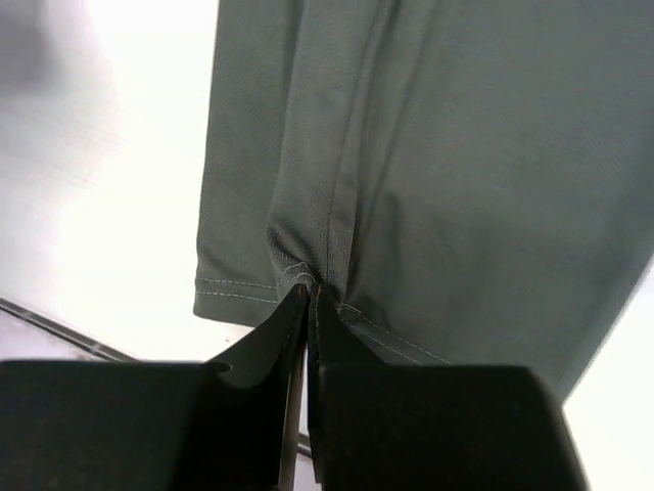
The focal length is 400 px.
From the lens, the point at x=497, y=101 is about 6 in away.
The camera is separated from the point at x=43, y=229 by 9 in.
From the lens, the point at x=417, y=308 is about 7 in away.
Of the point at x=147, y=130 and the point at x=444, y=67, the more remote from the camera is the point at x=147, y=130.
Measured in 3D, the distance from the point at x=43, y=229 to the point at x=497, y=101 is 10 in.
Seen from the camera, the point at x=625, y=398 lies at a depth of 7 in.
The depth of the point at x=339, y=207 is 7 in.
